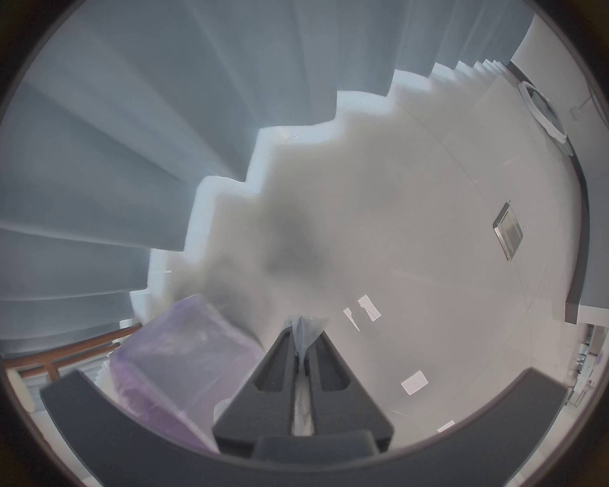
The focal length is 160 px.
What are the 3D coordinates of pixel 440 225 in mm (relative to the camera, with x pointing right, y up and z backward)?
(291, 38, -285)

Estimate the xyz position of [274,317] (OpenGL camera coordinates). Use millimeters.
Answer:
(-62, -156, -329)

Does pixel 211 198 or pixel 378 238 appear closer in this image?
pixel 378 238

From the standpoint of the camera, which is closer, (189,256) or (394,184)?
(394,184)

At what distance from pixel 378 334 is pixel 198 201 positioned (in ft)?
1.718

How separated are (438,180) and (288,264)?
1.260 feet

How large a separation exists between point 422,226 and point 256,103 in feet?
1.343

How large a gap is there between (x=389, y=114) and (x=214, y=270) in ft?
1.921

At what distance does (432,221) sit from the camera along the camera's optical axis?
288 mm

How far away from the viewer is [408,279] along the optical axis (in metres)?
0.289

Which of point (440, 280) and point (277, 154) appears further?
point (277, 154)

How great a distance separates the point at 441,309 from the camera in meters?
0.273

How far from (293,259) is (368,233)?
0.158 metres

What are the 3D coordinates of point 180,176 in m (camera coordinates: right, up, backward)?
(-0.261, 0.144, -0.282)

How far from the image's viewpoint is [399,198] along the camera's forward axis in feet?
0.990

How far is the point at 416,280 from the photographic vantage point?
0.286 m

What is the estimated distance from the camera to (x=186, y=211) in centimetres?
32.7

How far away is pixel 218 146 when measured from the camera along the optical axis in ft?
0.745

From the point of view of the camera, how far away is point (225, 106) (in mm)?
203

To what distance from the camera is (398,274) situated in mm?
293

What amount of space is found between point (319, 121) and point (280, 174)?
149mm
